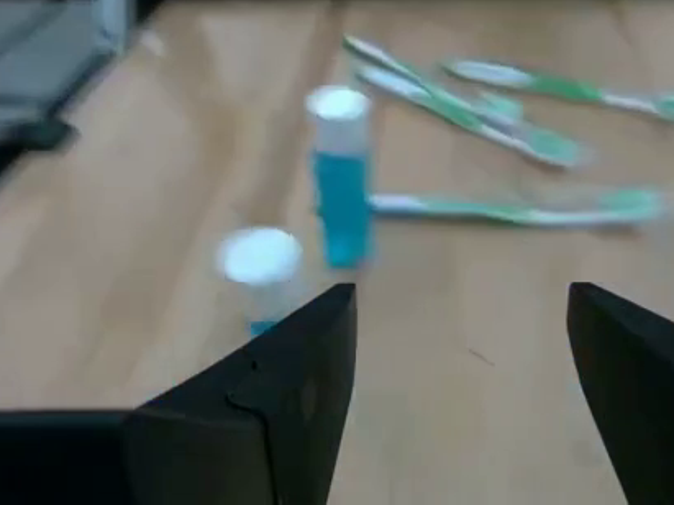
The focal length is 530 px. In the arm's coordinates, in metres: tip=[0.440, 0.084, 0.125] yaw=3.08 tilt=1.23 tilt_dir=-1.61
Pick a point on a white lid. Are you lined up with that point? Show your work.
White lid: pixel (261, 251)
Going straight down, the gripper lands: below the picture
Offset right in the picture ≈ -0.059 m
Offset up in the picture ≈ 0.043 m
Picture right, in the arm's axes = (cos(yaw), sin(yaw)) = (cos(3.08), sin(3.08)) = (-0.998, 0.062)
Picture up, in the arm's axes = (-sin(yaw), cos(yaw)) = (-0.062, -0.998)
Move = offset right · picture right + offset up · picture up = -0.059 · (-0.998, 0.062) + 0.043 · (-0.062, -0.998) = (0.056, -0.047) m
Target = tip + move = (0.440, 0.084) + (0.056, -0.047) = (0.496, 0.037) m
Distance to move = √(0.056² + (-0.047)²) = 0.073 m
Lined up (within 0.02 m)? 0.073 ≥ 0.02, so no
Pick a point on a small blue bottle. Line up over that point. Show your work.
Small blue bottle: pixel (337, 104)
Going straight down, the gripper lands: below the picture
Offset right in the picture ≈ -0.044 m
Offset up in the picture ≈ 0.122 m
Picture right, in the arm's axes = (cos(yaw), sin(yaw)) = (cos(3.08), sin(3.08)) = (-0.998, 0.062)
Picture up, in the arm's axes = (-sin(yaw), cos(yaw)) = (-0.062, -0.998)
Move = offset right · picture right + offset up · picture up = -0.044 · (-0.998, 0.062) + 0.122 · (-0.062, -0.998) = (0.036, -0.124) m
Target = tip + move = (0.440, 0.084) + (0.036, -0.124) = (0.476, -0.040) m
Distance to move = √(0.036² + (-0.124)²) = 0.129 m
Lined up before moving (within 0.02 m)? 0.129 ≥ 0.02, so no
